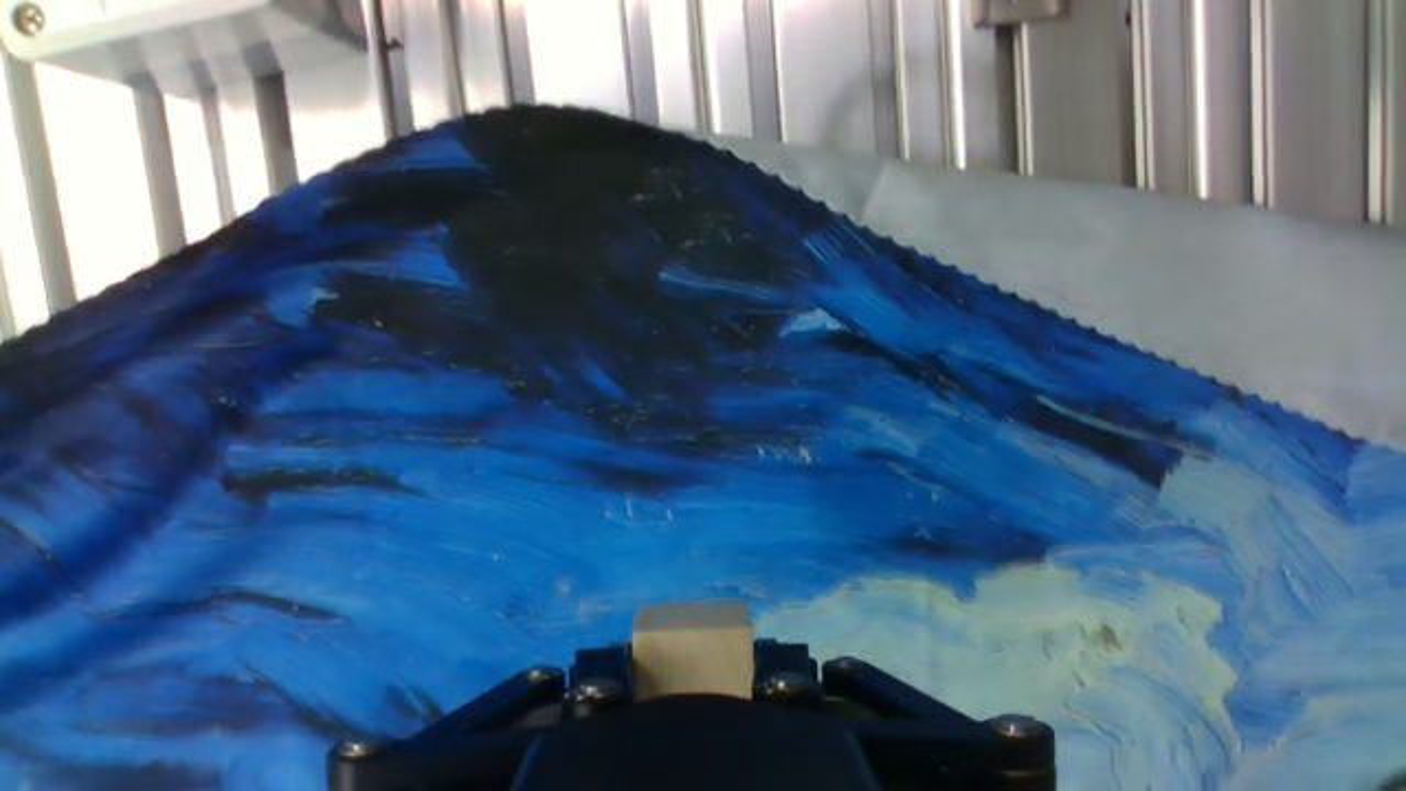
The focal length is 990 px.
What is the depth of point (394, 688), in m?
0.35
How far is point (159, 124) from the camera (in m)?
0.33
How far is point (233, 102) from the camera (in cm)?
32.4
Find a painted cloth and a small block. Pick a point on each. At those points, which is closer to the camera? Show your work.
Painted cloth: at (550, 440), depth ≈ 33.9 cm
Small block: at (693, 644), depth ≈ 14.1 cm
Compare the depths: 14.1 < 33.9
Closer: small block
